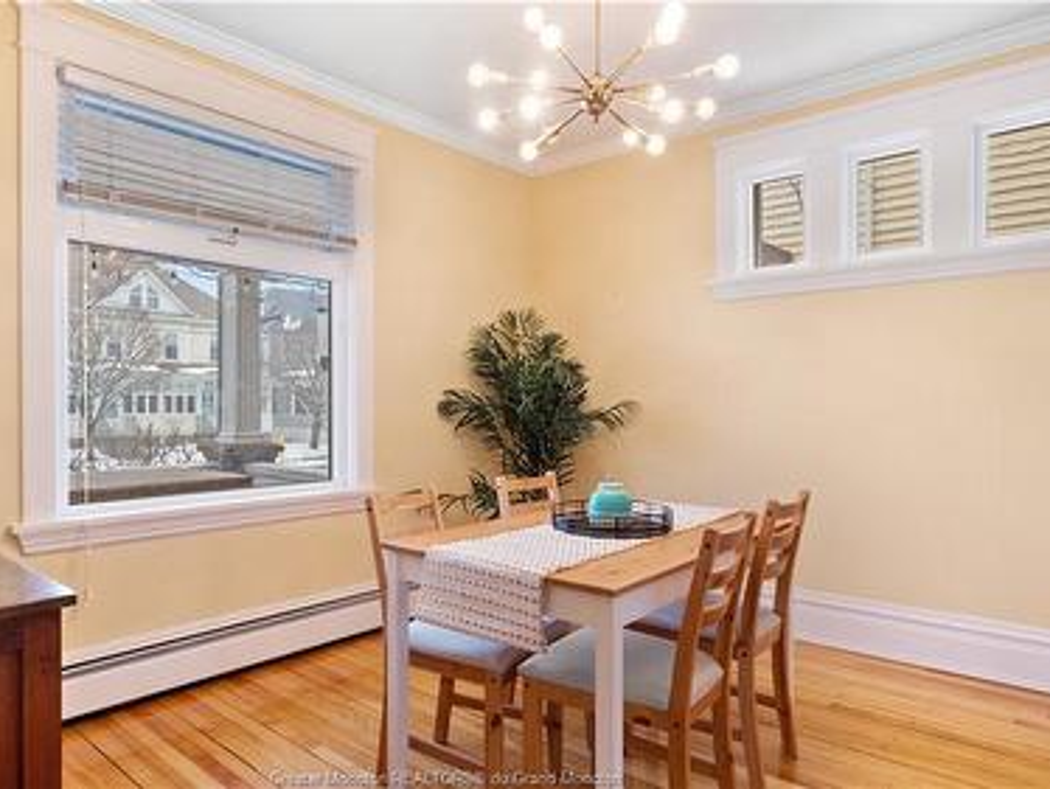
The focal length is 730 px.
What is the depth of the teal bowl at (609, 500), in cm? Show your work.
Opposite edges: (587, 500), (633, 500)
True size: about 15.6 cm
Size in the image = 633 - 587 = 46 px
Distance = focal length * true size / size in the image = 730 * 15.6 / 46 = 247.6 cm
